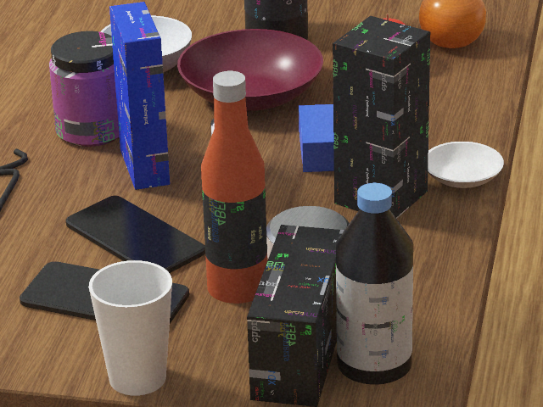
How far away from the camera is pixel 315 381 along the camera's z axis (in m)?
1.768

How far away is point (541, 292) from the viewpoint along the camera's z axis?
3302mm

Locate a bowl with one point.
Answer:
(259, 58)

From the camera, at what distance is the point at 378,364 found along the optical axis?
1798 millimetres

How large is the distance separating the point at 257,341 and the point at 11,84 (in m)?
0.688

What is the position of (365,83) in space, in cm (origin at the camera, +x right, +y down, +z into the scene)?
(9.3, -12.0, 197.9)

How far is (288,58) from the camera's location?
2.318 m

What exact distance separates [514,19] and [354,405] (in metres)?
0.797

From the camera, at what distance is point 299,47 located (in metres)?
2.313

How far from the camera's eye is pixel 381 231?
174.3cm

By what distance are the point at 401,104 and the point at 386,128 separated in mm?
28

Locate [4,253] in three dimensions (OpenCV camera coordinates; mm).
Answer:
(-271, 50, 2014)

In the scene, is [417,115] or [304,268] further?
[417,115]

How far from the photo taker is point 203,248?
1.997 m

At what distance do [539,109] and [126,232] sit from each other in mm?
1937

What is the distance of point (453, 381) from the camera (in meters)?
1.812

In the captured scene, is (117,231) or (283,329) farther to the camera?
(117,231)

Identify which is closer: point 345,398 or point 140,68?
point 345,398

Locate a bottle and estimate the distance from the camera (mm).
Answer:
[374,292], 1757 mm
